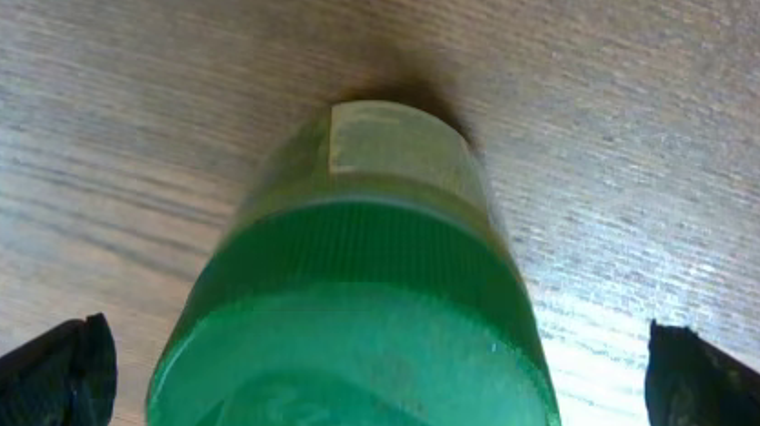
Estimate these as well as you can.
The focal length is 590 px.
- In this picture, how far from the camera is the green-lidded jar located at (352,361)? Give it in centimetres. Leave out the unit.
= 8
